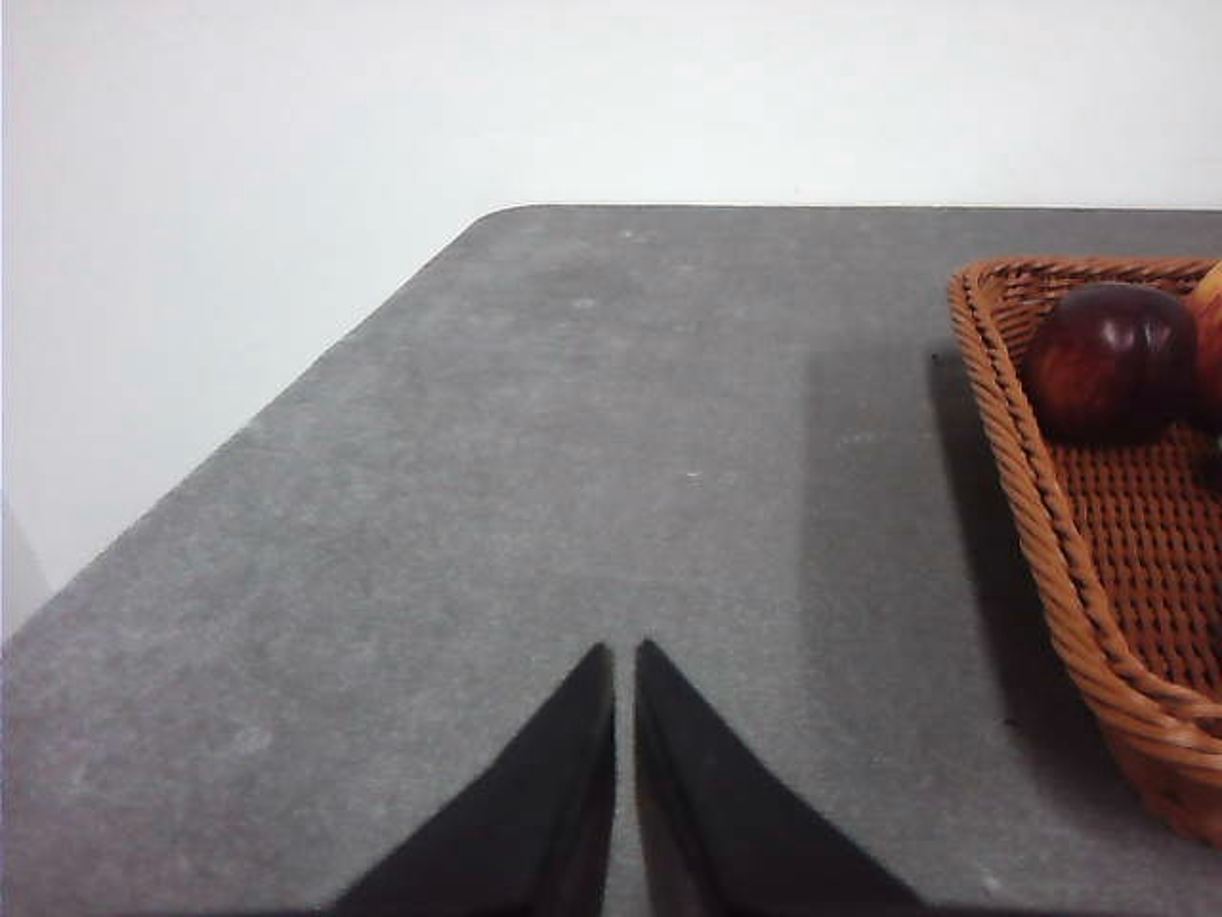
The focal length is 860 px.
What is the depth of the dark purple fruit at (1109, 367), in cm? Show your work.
Physical size ≈ 6.3 cm
Endpoints: (1109, 283), (1109, 442)
Size in pixels = 442 − 283 = 159 px
Depth = focal length × physical size ÷ size in pixels = 860 × 6.3 ÷ 159 = 34.1 cm
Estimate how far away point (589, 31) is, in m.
0.67
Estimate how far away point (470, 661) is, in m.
0.28
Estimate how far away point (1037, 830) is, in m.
0.23
